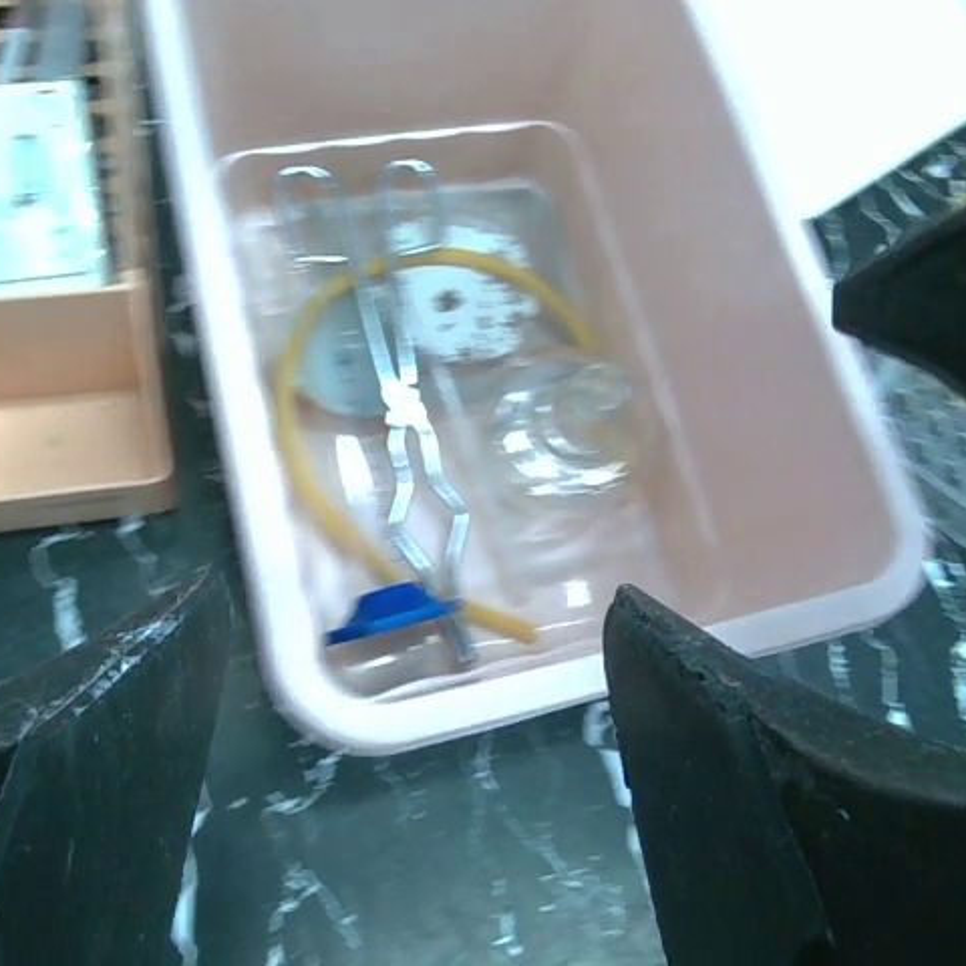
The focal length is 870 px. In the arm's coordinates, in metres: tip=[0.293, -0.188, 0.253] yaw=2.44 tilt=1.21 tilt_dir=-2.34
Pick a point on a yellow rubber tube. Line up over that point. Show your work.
Yellow rubber tube: at (335, 522)
Spot straight below the gripper: (322, 713)
Gap right in the image ≈ 0.001 m
Gap up in the image ≈ 0.082 m
Image right, in the arm's axes = (cos(yaw), sin(yaw)) = (cos(2.44), sin(2.44)) = (-0.764, 0.645)
Image up, in the arm's axes = (-sin(yaw), cos(yaw)) = (-0.645, -0.764)
Move = gap right * image right + gap up * image up = 0.001 * (-0.764, 0.645) + 0.082 * (-0.645, -0.764) = (-0.054, -0.062) m
New position = tip + move = (0.293, -0.188) + (-0.054, -0.062) = (0.239, -0.250) m
Length of the move = sqrt((-0.054)^2 + (-0.062)^2) = 0.082 m
Lined up before moving (within 0.02 m)? 0.082 >= 0.02, so no
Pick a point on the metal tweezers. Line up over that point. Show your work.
Metal tweezers: at (371, 266)
Spot straight below the gripper: (322, 713)
Gap right in the image ≈ 0.012 m
Gap up in the image ≈ 0.204 m
Image right, in the arm's axes = (cos(yaw), sin(yaw)) = (cos(2.44), sin(2.44)) = (-0.764, 0.645)
Image up, in the arm's axes = (-sin(yaw), cos(yaw)) = (-0.645, -0.764)
Move = gap right * image right + gap up * image up = 0.012 * (-0.764, 0.645) + 0.204 * (-0.645, -0.764) = (-0.141, -0.148) m
New position = tip + move = (0.293, -0.188) + (-0.141, -0.148) = (0.152, -0.336) m
Length of the move = sqrt((-0.141)^2 + (-0.148)^2) = 0.204 m
Lined up before moving (within 0.02 m)? 0.204 >= 0.02, so no
